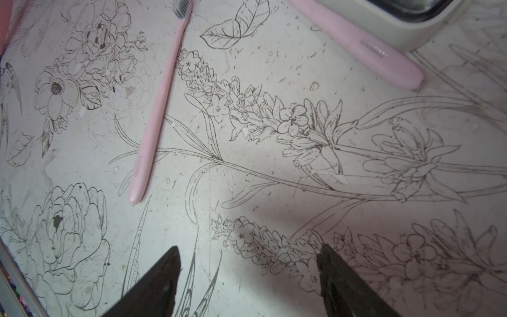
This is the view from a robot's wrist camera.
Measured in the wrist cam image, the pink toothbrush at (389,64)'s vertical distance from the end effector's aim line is 8.6 centimeters up.
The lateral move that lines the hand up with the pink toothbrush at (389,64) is 8.7 centimeters to the right.
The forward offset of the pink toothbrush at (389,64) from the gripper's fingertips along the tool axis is 6.2 centimeters.
